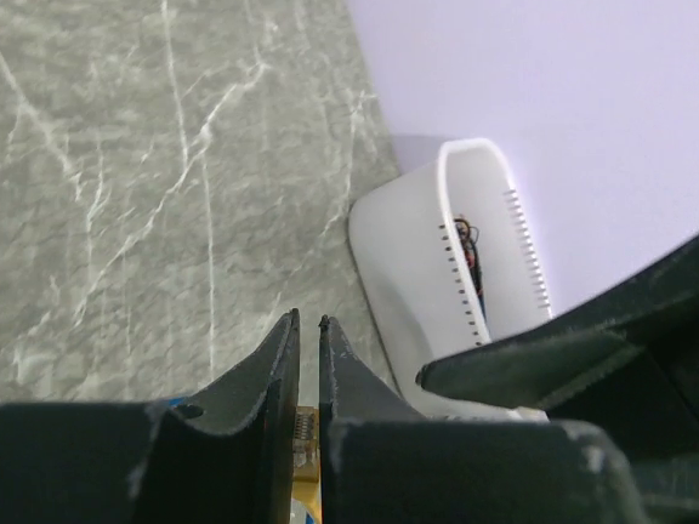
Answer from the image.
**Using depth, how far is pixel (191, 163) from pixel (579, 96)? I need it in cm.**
Around 50.5 cm

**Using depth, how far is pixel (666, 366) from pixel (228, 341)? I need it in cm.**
Around 32.4 cm

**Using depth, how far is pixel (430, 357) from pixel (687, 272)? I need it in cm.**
Around 39.9 cm

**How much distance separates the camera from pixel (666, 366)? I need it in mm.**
Around 177 mm

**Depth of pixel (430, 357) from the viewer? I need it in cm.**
Around 55.0 cm

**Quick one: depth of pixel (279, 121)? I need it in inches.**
Around 21.1 in

